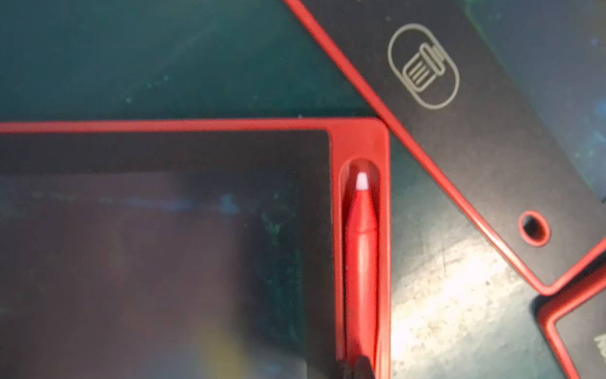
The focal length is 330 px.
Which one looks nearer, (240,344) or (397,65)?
(397,65)

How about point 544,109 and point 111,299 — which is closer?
point 544,109

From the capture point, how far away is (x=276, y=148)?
8.4cm

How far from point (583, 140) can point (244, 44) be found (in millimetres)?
91

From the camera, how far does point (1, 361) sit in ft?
0.347

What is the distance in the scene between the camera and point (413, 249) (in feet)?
0.296

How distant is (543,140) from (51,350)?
0.145 metres

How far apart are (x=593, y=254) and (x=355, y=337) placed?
0.238ft

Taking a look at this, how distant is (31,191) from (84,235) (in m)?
0.015

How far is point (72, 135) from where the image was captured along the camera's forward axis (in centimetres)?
8.8

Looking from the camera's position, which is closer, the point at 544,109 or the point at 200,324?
the point at 544,109

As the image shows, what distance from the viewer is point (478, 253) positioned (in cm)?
8.9

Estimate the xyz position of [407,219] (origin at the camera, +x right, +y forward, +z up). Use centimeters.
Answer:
(3.0, 8.8, -0.8)

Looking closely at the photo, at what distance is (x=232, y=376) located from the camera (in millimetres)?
104

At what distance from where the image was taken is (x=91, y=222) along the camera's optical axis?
9.3 cm

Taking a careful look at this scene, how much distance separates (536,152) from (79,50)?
11.5 cm

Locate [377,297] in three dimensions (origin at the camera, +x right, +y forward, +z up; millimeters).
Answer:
(22, 92, -29)

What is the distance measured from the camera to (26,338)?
104 mm

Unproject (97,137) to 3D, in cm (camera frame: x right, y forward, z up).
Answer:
(-4.8, 8.7, 1.2)

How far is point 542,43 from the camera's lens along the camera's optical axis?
72 mm

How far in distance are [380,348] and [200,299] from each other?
0.173ft
